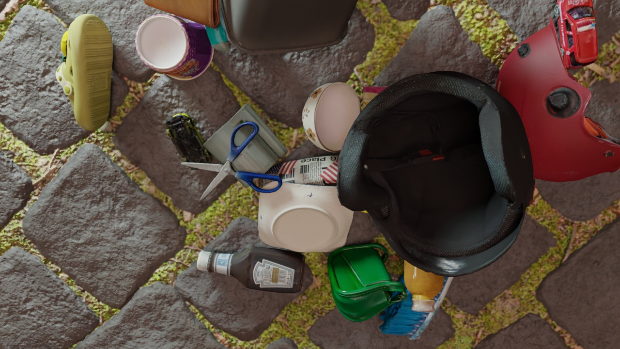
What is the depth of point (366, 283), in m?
0.74
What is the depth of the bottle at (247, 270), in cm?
82.2
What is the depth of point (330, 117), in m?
0.71
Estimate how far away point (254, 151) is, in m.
0.70
